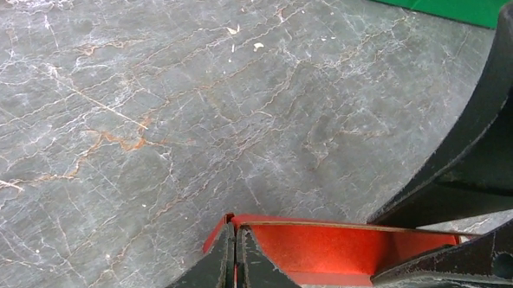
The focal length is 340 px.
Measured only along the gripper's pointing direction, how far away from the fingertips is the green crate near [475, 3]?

0.270 meters forward.

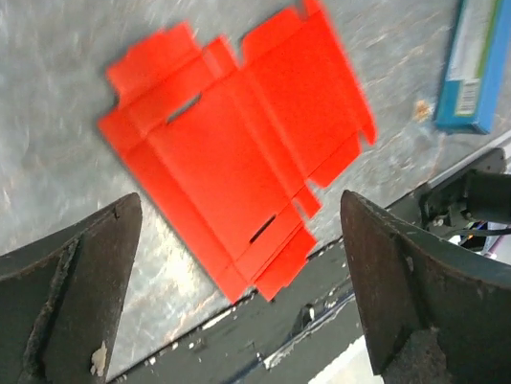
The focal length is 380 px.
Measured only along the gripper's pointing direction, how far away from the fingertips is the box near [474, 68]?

0.274 meters forward.

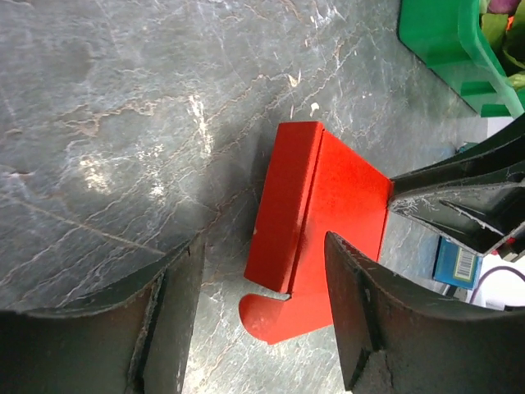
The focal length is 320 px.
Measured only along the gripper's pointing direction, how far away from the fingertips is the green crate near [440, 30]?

0.178 meters forward.

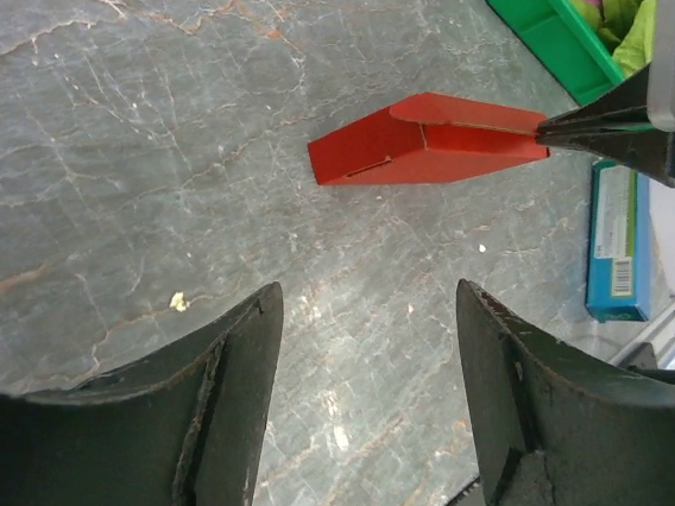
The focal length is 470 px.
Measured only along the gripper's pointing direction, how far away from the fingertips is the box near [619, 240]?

0.227 meters forward.

